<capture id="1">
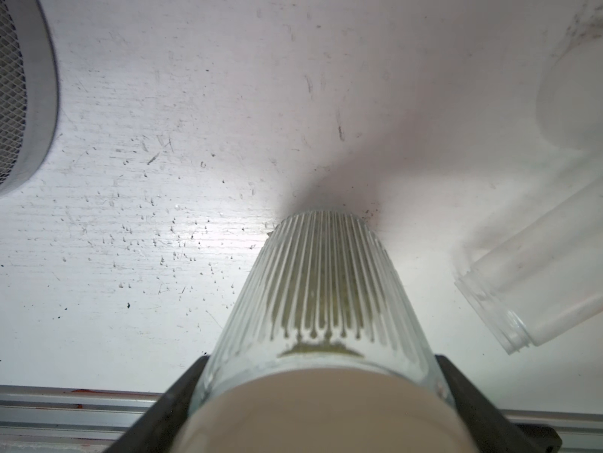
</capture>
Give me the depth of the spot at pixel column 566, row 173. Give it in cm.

Roughly 15.1 cm

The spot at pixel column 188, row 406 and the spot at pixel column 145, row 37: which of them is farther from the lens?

The spot at pixel column 145, row 37

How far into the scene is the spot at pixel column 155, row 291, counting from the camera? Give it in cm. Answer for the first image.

Roughly 21.0 cm

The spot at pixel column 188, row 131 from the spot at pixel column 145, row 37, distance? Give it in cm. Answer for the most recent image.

Roughly 4.9 cm

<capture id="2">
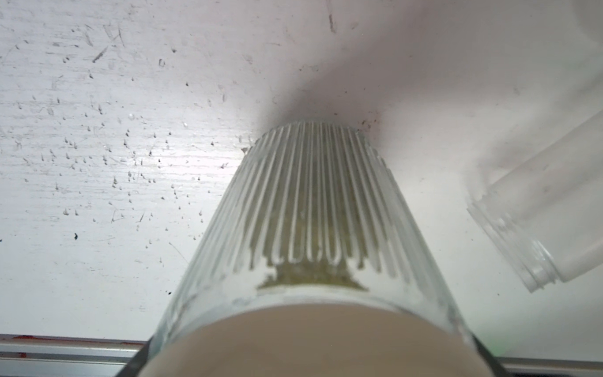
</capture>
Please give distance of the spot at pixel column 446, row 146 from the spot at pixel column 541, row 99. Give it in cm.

Roughly 5.4 cm

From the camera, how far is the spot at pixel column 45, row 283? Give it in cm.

Roughly 22.7 cm

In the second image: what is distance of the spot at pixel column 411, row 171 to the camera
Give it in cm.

Roughly 17.8 cm

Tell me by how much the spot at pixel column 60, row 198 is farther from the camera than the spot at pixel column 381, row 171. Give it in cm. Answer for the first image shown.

Roughly 2.5 cm

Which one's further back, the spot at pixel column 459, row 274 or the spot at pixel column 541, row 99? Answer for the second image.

The spot at pixel column 459, row 274

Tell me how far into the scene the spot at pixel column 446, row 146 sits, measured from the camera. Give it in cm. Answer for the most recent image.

Roughly 17.0 cm

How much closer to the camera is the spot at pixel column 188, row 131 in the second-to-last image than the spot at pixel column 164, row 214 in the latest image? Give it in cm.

3.4 cm

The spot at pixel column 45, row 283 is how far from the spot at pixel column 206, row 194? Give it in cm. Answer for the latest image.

Roughly 14.5 cm

